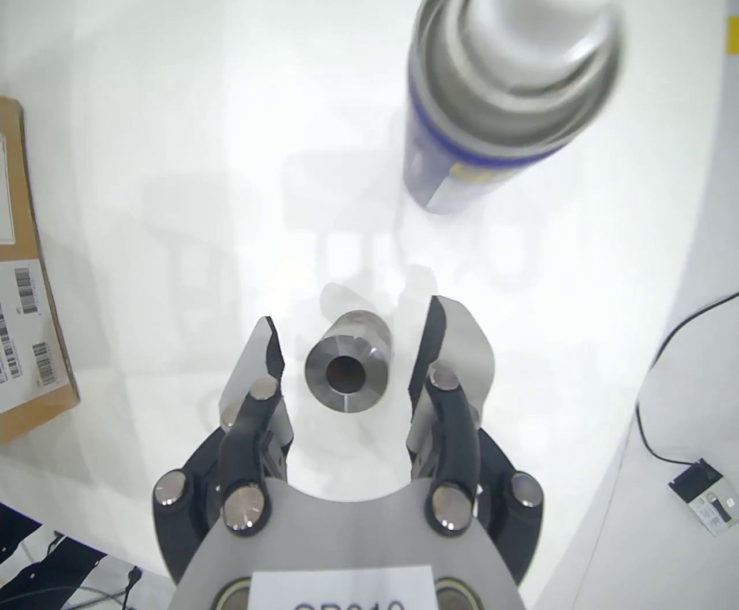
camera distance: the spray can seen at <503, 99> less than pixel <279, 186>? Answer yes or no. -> yes
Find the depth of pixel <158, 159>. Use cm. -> It's 16.1 cm away.
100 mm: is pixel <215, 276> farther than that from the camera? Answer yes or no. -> yes
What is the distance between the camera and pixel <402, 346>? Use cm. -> 16.7 cm, roughly.
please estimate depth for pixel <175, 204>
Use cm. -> I'd say 16.7 cm.
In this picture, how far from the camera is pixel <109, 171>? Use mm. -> The depth is 168 mm.
